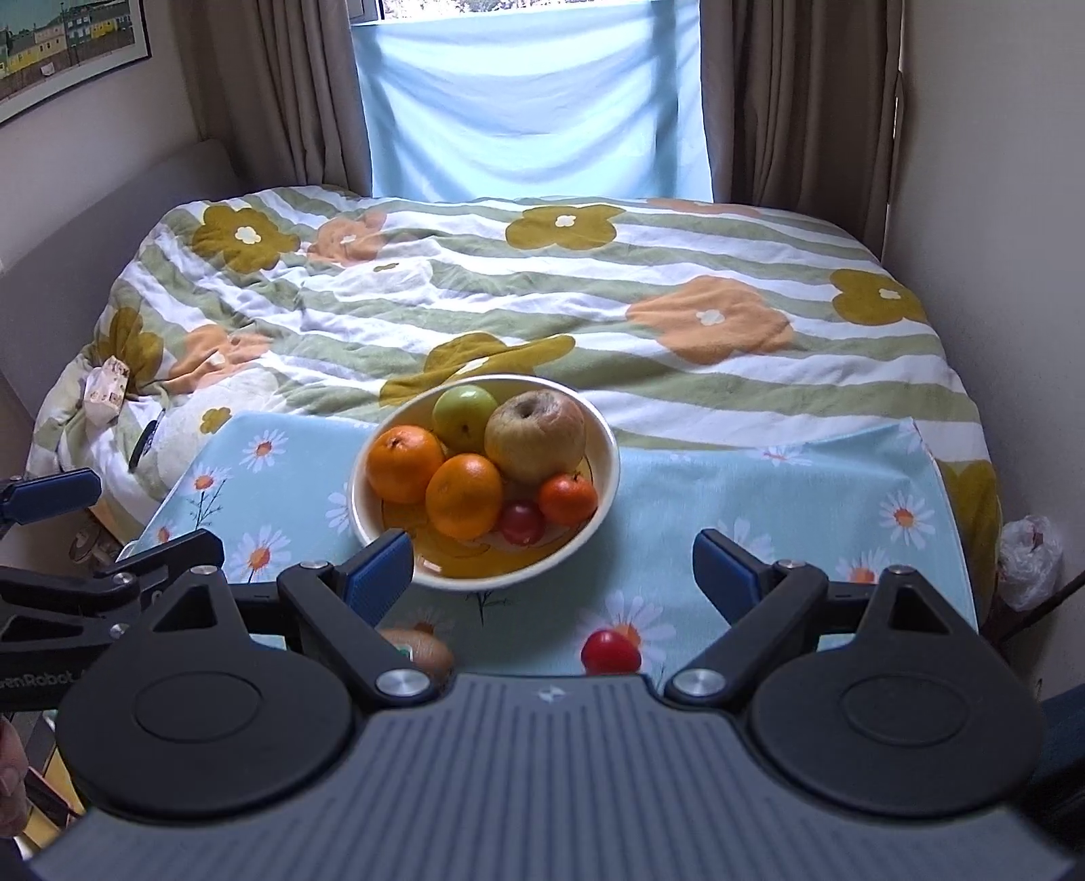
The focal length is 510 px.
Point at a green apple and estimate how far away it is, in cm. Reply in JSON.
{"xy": [461, 411], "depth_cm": 38.6}
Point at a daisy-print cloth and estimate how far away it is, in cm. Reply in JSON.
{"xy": [860, 503], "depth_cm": 34.2}
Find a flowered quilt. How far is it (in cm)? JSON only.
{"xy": [706, 325], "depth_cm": 82.7}
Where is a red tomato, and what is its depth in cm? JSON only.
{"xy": [608, 652], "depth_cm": 26.7}
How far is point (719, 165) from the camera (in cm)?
130.6
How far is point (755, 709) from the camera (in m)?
0.050
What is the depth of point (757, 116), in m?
1.143
